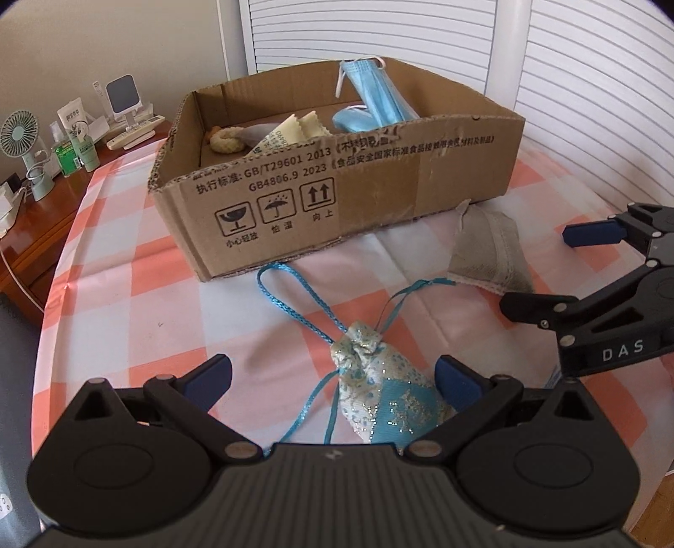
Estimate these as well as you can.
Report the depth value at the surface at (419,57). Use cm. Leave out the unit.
44.5
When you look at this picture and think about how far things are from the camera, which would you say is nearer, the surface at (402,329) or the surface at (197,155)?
surface at (402,329)
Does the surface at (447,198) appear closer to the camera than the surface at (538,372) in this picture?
no
